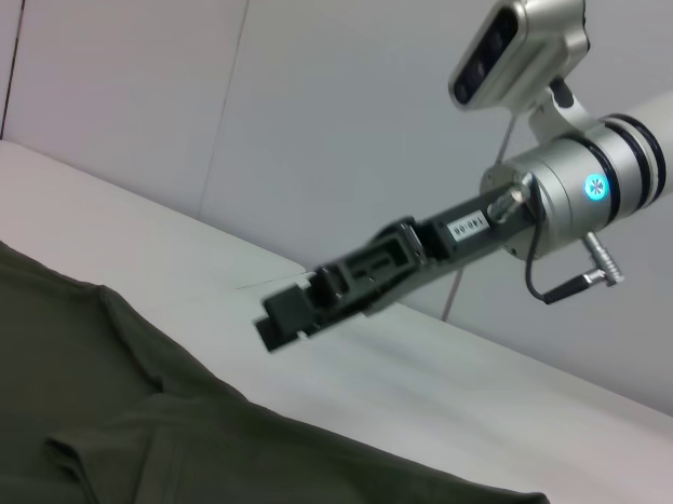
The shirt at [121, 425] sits 14 in from the camera.
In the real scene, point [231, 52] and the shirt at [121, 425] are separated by 25 in, point to point.
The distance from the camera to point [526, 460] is 19 in.
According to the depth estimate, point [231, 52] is 35 in from the camera.
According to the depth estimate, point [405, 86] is 32 in from the camera.
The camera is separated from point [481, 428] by 21 in.
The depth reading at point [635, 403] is 27 in.
